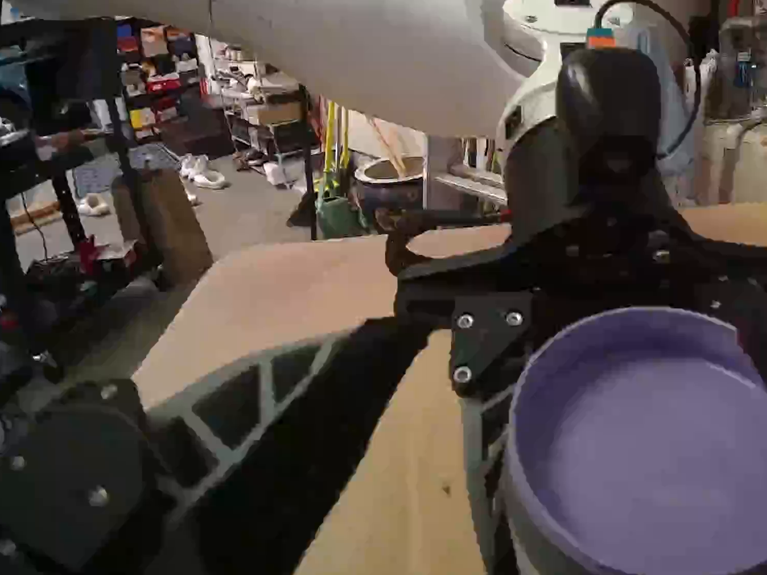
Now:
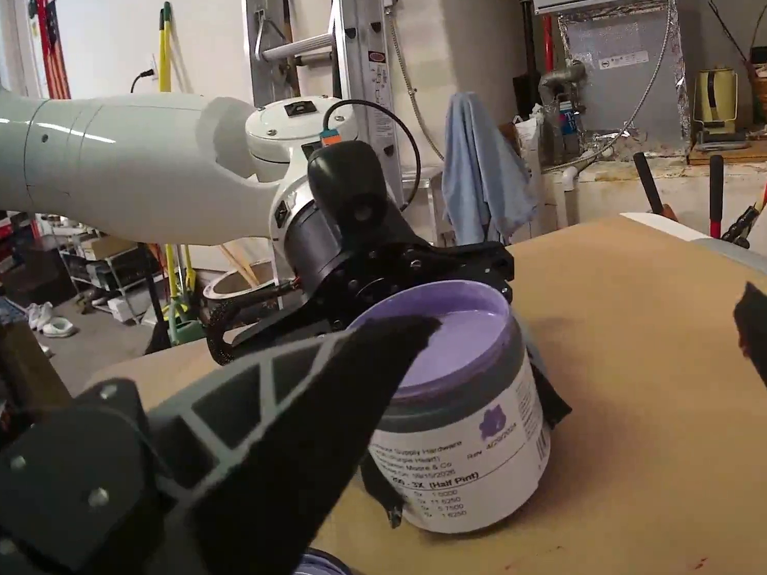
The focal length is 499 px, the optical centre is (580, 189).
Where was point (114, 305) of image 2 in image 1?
[269, 168]
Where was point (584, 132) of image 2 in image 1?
[757, 88]
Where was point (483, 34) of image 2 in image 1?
out of view
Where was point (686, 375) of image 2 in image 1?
out of view
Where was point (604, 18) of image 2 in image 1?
out of view
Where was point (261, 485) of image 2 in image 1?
on the gripper
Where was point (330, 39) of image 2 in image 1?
out of view
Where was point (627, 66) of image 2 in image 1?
out of view
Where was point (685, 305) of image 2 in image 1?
out of view
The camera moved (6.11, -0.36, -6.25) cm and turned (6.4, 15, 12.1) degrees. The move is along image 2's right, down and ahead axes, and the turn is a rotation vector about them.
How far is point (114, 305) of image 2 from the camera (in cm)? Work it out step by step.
Same point in image 1: (269, 168)
Lens distortion: too large to triangulate
Depth ≈ 223.7 cm
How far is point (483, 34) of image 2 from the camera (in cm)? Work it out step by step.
Same point in image 1: out of view, so can't triangulate
Depth ≈ 160.5 cm
